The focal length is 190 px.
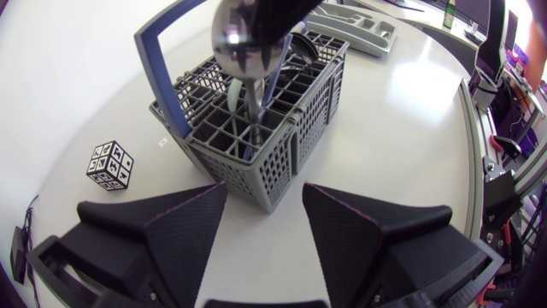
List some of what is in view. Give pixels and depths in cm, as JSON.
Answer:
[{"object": "spoon", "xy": [244, 47], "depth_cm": 10.5}]

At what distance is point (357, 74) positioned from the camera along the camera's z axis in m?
0.362

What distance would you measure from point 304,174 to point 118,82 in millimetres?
630

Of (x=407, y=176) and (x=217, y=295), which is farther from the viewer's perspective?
(x=407, y=176)

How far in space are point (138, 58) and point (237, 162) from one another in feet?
2.046

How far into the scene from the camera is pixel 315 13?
55.8 centimetres

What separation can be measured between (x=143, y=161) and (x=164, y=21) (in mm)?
278

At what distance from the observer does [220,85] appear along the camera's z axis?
0.198 m

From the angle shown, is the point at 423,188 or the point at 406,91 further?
the point at 406,91

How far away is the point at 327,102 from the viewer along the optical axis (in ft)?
0.749

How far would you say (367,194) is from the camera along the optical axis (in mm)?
212

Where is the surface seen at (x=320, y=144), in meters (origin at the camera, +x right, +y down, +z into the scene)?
(0.078, 0.007, 0.269)

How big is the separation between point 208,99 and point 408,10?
4.726 ft

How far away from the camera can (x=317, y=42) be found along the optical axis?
21.7 centimetres

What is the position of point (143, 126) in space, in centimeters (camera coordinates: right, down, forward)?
(-25.9, -2.8, 35.3)

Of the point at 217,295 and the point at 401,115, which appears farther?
the point at 401,115

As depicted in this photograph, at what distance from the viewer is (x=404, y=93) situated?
31.4 cm

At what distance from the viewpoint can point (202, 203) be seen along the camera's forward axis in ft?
0.243
